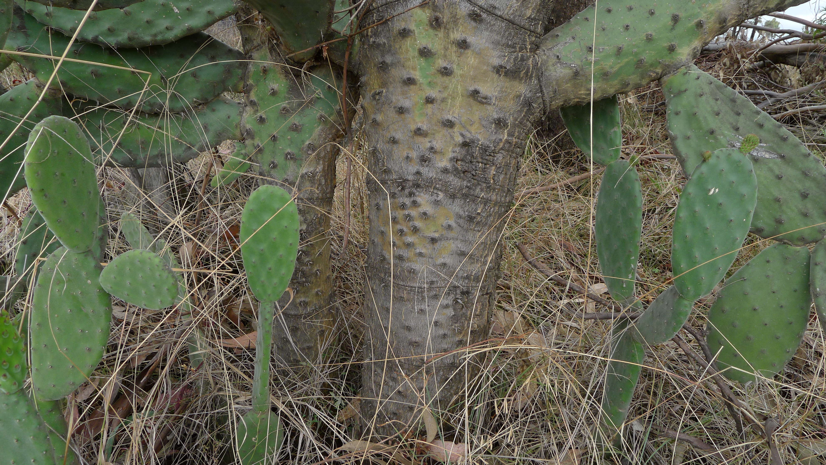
Query: Longest visible extent of the young cactus pad at [711, 222]? No need to be exact.
Result: It measures roughly 250 millimeters.
Query: Test: the young cactus pad at [711, 222] width greater than 60 millimeters?
Result: Yes.
Query: For this image, determine the depth of the young cactus pad at [711, 222]. No need to be exact.
Result: Its depth is about 937 millimeters.
